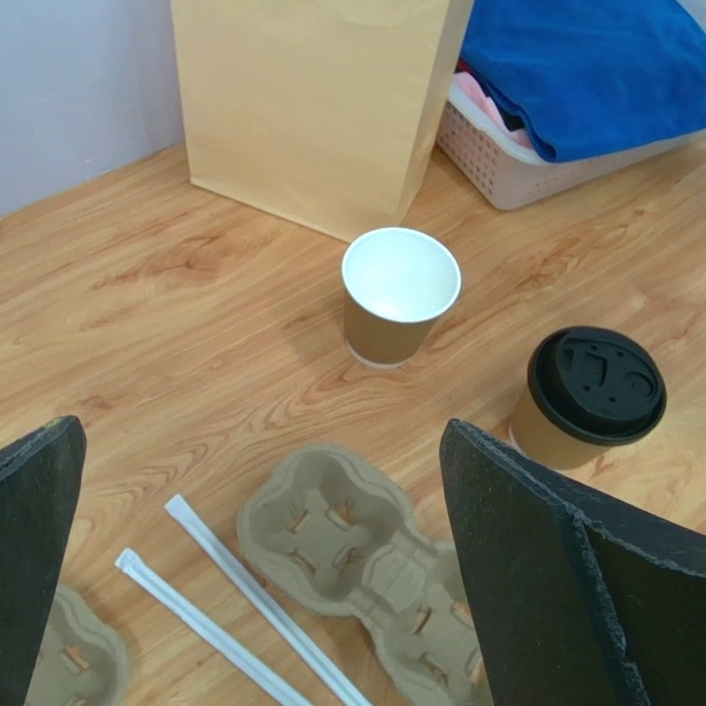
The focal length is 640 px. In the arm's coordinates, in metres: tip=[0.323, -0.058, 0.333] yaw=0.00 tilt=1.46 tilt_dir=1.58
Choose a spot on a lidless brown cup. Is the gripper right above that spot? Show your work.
Lidless brown cup: pixel (401, 273)
Going straight down, the gripper lands at: (274, 658)
Offset right in the image ≈ 0.096 m
Offset up in the image ≈ 0.254 m
Image right, in the arm's axes = (cos(yaw), sin(yaw)) = (cos(0.00), sin(0.00)) = (1.000, 0.000)
Image up, in the arm's axes = (-sin(yaw), cos(yaw)) = (0.000, 1.000)
Move = offset right * image right + offset up * image up = 0.096 * (1.000, 0.000) + 0.254 * (0.000, 1.000) = (0.096, 0.254) m
Goal = tip + move = (0.323, -0.058) + (0.096, 0.254) = (0.419, 0.196) m
Distance to move = sqrt(0.096^2 + 0.254^2) = 0.272 m
Lined up (within 0.02 m)? 0.272 >= 0.02, so no
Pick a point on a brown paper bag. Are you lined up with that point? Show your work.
Brown paper bag: pixel (315, 76)
Going straight down, the gripper lands at: (274, 658)
Offset right in the image ≈ 0.032 m
Offset up in the image ≈ 0.384 m
Image right, in the arm's axes = (cos(yaw), sin(yaw)) = (cos(0.00), sin(0.00)) = (1.000, 0.000)
Image up, in the arm's axes = (-sin(yaw), cos(yaw)) = (0.000, 1.000)
Move = offset right * image right + offset up * image up = 0.032 * (1.000, 0.000) + 0.384 * (0.000, 1.000) = (0.032, 0.384) m
Goal = tip + move = (0.323, -0.058) + (0.032, 0.384) = (0.355, 0.326) m
Distance to move = sqrt(0.032^2 + 0.384^2) = 0.385 m
Lined up (within 0.02 m)? 0.385 >= 0.02, so no
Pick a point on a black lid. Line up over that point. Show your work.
Black lid: pixel (593, 376)
Going straight down, the gripper lands at: (274, 658)
Offset right in the image ≈ 0.212 m
Offset up in the image ≈ 0.158 m
Image right, in the arm's axes = (cos(yaw), sin(yaw)) = (cos(0.00), sin(0.00)) = (1.000, 0.000)
Image up, in the arm's axes = (-sin(yaw), cos(yaw)) = (0.000, 1.000)
Move = offset right * image right + offset up * image up = 0.212 * (1.000, 0.000) + 0.158 * (0.000, 1.000) = (0.212, 0.158) m
Goal = tip + move = (0.323, -0.058) + (0.212, 0.158) = (0.535, 0.100) m
Distance to move = sqrt(0.212^2 + 0.158^2) = 0.264 m
Lined up before moving (within 0.02 m)? 0.264 >= 0.02, so no
